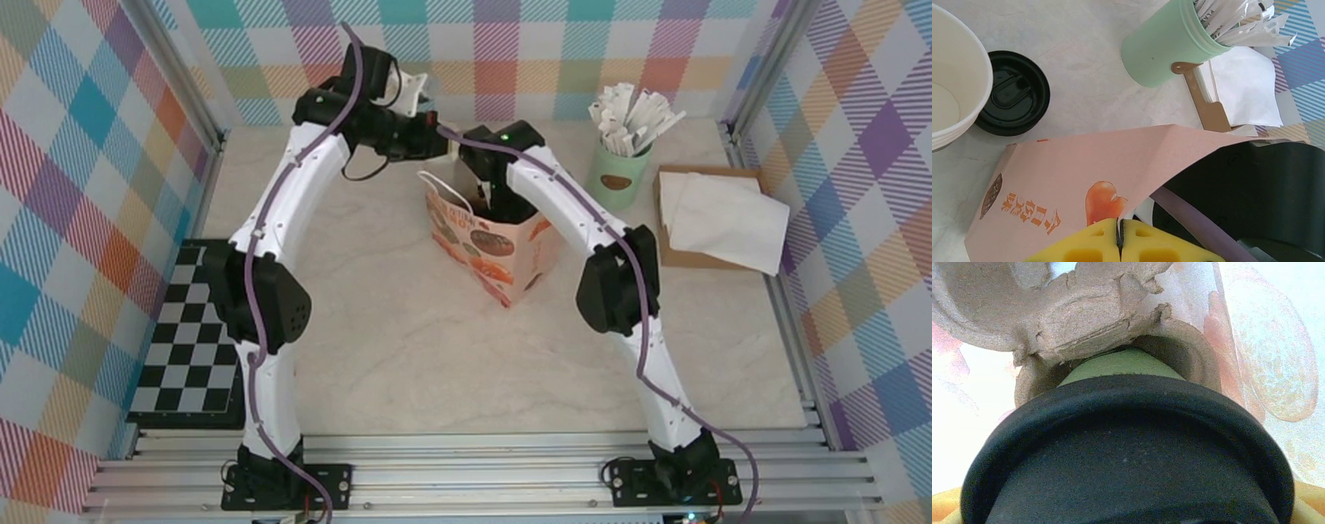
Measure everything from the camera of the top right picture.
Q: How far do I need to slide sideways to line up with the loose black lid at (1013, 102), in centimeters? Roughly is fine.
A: The side-to-side move that centers the gripper on the loose black lid at (1013, 102) is 12 centimeters left.
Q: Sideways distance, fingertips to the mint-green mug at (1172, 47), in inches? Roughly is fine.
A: The lateral shift required before the jaws line up with the mint-green mug at (1172, 47) is 3 inches right.
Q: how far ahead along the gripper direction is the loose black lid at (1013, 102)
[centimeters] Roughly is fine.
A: The gripper's remaining advance to be level with the loose black lid at (1013, 102) is 22 centimeters.
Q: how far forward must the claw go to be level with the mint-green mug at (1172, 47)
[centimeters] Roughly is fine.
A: Looking down the gripper's axis, the fingertips are behind the mint-green mug at (1172, 47) by 32 centimeters.
